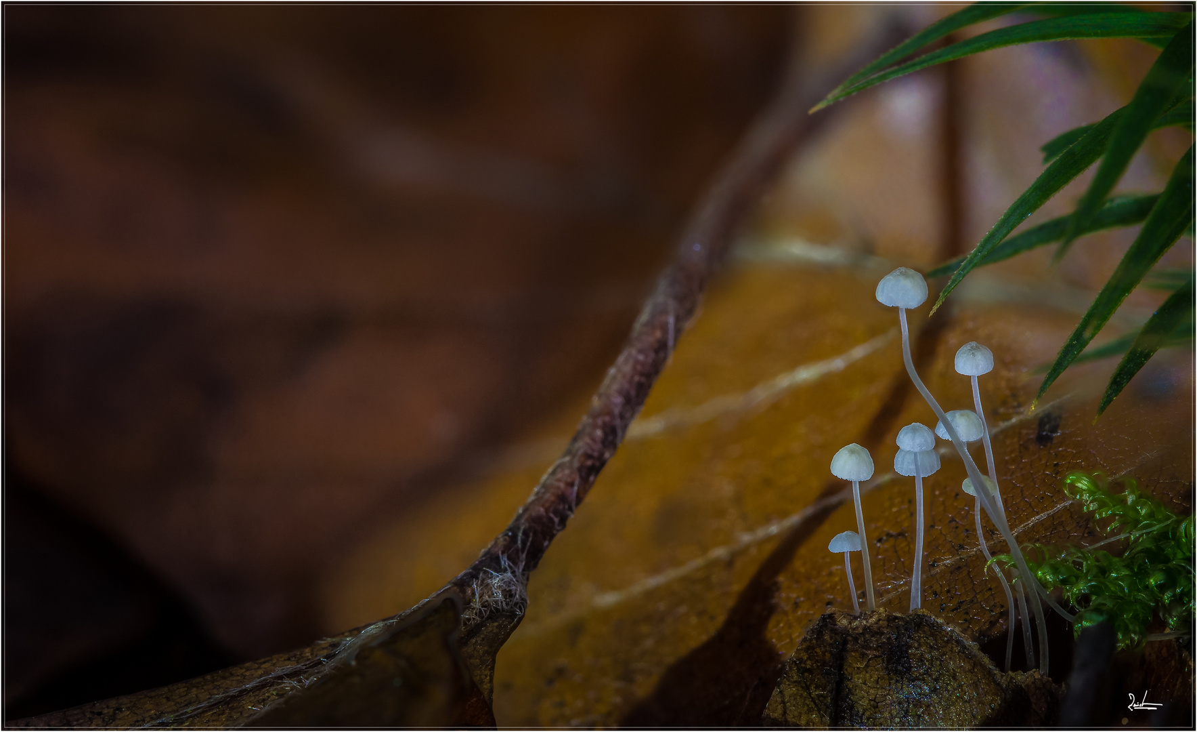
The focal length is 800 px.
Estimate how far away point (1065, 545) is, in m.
0.043
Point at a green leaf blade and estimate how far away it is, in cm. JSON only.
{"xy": [1031, 37], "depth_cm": 4.5}
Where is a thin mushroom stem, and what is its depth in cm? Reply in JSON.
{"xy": [977, 484], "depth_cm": 4.3}
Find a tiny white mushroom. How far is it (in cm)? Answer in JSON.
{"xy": [912, 296], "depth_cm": 4.3}
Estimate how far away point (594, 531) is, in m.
0.058
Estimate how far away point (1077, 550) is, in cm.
4.3
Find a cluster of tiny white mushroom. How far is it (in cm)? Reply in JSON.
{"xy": [928, 461], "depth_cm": 4.3}
